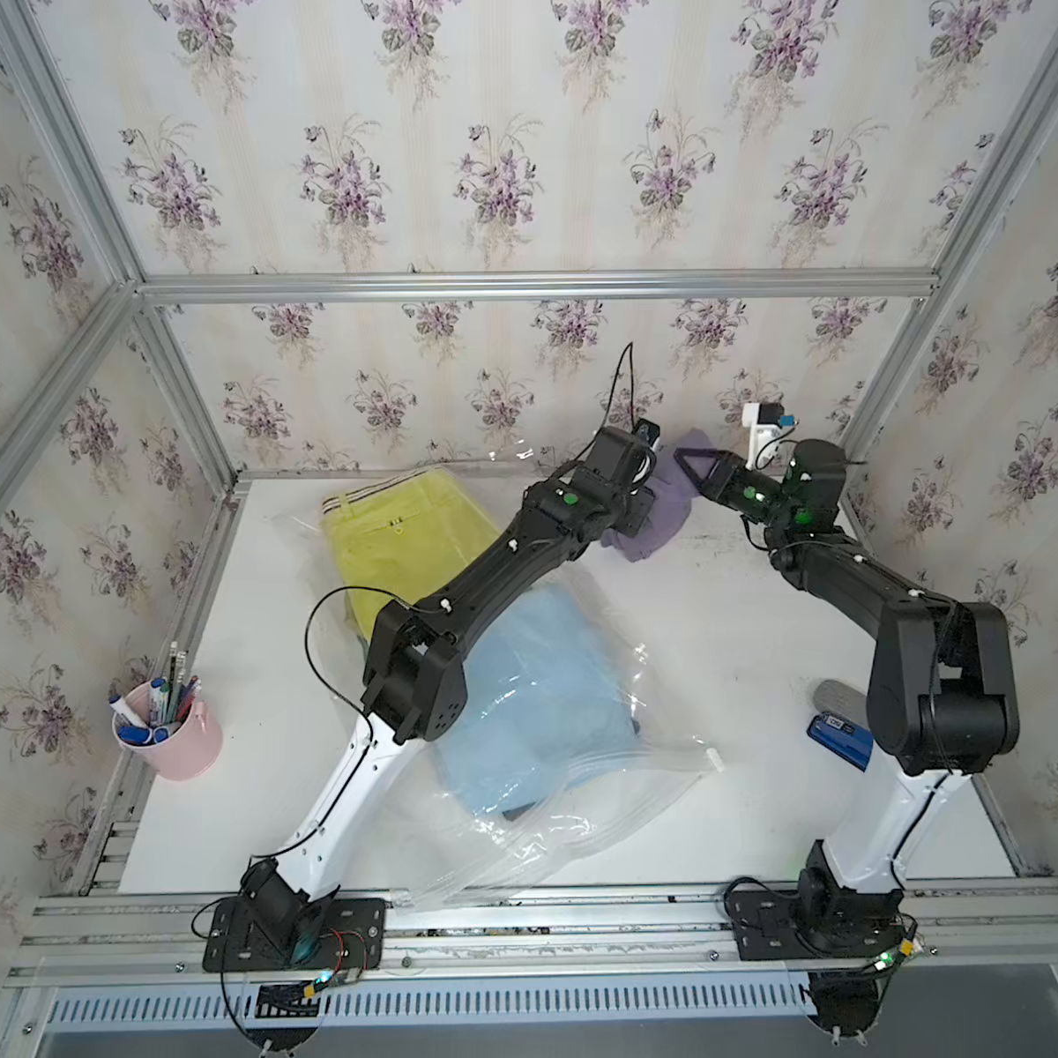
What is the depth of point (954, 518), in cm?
99.3
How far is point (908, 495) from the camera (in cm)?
107.7
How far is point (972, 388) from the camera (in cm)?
95.0
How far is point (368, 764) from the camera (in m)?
0.633
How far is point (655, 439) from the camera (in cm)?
84.1
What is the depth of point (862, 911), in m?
0.652
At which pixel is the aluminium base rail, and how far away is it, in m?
(624, 958), 0.740 m
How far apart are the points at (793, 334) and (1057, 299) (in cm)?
34.5
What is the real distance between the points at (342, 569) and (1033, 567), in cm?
96.6
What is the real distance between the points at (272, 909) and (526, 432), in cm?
83.6
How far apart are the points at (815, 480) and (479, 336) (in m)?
0.583
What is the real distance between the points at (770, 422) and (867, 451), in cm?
49.6
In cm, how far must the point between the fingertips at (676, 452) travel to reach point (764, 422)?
12.3
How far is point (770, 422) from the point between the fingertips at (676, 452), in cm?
13.0
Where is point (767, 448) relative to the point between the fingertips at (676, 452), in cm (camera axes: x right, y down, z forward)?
9.0, 0.7, -9.8
